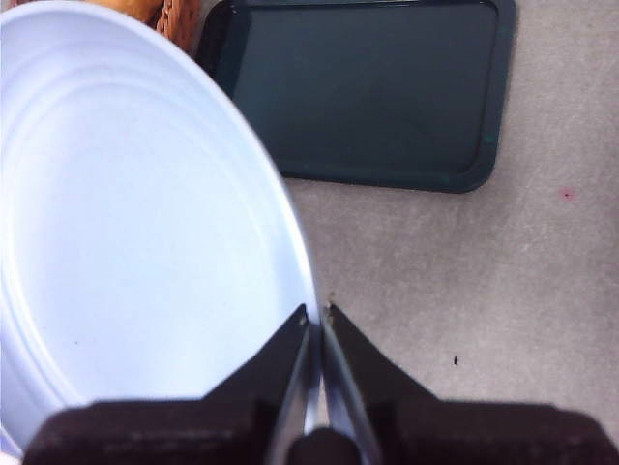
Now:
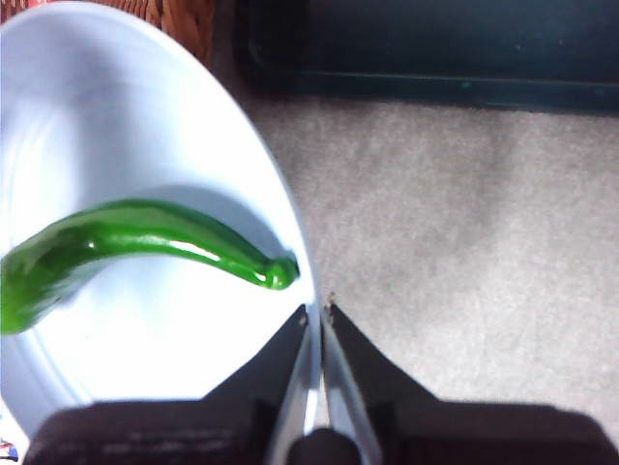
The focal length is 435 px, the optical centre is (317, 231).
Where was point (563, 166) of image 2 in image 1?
[351, 209]
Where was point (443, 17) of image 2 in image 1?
[297, 135]
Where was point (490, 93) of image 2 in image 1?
[318, 172]
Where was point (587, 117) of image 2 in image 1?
[361, 186]
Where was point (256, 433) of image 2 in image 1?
on the gripper
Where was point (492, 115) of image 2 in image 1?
[319, 184]
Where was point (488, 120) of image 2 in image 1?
[317, 186]
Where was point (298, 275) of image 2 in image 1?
moved
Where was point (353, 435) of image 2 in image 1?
on the gripper
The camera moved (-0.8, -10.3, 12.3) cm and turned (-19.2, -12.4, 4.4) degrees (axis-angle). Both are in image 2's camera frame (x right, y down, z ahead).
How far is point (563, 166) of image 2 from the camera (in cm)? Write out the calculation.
In image 1: (351, 209)
Lens distortion: small
Corrected for the turn = (351, 209) rotated by (19.2, 12.4, -4.4) degrees = (448, 42)
Parallax in y = 42 - 166 = -124 px
Pixels from centre = 42 - 231 = -189 px
Depth = (focal length * move down - pixels from centre * move ahead) / parallax = (435 * (-10.3) - (-189) * 12.3) / (-124) = (-4480.5 - (-2324.7)) / (-124) = -2155.8 / (-124) = 17.4 cm
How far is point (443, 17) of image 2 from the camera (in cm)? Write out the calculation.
In image 1: (297, 135)
Lens distortion: small
Corrected for the turn = (297, 135) rotated by (19.2, 12.4, -4.4) degrees = (382, -42)
Parallax in x = 382 - 443 = -61 px
Pixels from centre = 382 - 317 = 65 px
Depth = (focal length * move right - pixels from centre * move ahead) / parallax = (435 * (-0.8) - 65 * 12.3) / (-61) = (-348 - 799.5) / (-61) = -1147.5 / (-61) = 18.8 cm
